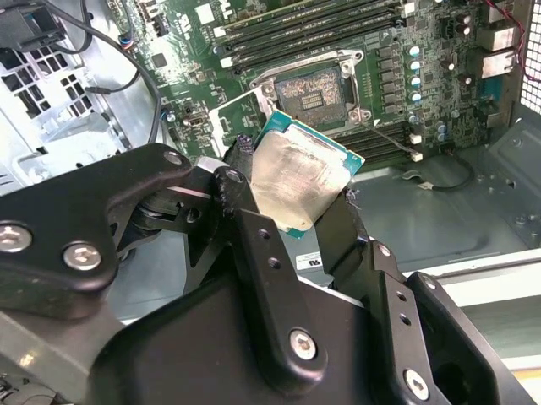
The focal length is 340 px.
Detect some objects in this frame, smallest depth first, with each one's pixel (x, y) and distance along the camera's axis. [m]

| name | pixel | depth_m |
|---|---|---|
| red cable | [505, 13] | 0.249 |
| black cable | [87, 41] | 0.274 |
| green motherboard | [427, 74] | 0.294 |
| black cable | [95, 89] | 0.313 |
| black cable | [463, 163] | 0.316 |

